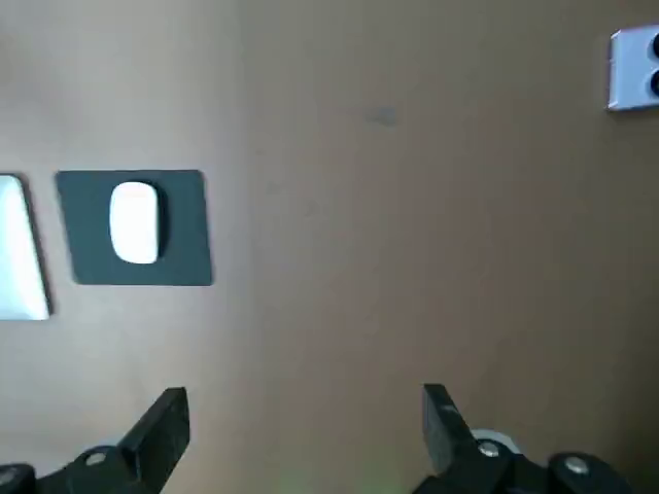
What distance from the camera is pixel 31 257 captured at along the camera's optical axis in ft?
1.876

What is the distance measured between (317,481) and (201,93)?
612mm

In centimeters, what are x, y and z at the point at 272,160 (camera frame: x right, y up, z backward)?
(-7.7, 11.6, -52.2)

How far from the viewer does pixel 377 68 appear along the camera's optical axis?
19.21 inches

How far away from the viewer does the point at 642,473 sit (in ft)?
2.009

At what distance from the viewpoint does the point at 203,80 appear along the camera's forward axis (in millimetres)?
501

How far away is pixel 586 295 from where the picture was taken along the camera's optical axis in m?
0.547

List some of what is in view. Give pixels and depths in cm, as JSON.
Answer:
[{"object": "mouse", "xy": [134, 221], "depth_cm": 53.1}]

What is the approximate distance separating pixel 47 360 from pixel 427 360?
1.917 feet

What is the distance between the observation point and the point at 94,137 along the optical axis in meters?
0.526

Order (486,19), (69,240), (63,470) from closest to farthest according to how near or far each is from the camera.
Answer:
1. (63,470)
2. (486,19)
3. (69,240)

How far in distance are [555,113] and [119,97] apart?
55.2cm

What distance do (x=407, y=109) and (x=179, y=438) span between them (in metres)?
0.461

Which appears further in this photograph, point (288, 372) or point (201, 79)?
point (288, 372)

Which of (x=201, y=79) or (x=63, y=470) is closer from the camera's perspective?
(x=63, y=470)

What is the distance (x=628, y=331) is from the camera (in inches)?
21.93

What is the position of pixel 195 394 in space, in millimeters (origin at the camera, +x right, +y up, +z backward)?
(-211, -227, -618)

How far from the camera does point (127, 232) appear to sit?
0.536 metres
